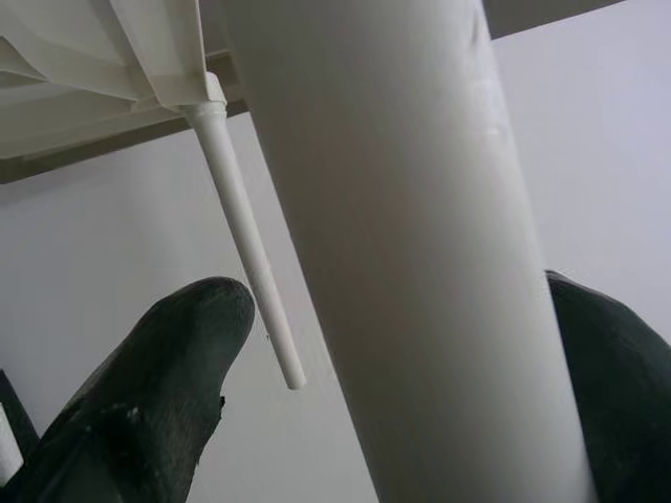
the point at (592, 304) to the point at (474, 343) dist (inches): 1
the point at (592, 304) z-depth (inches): 3
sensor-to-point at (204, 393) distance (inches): 3
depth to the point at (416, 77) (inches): 2
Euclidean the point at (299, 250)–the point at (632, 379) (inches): 2
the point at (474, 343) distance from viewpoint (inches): 2
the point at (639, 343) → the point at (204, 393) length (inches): 3
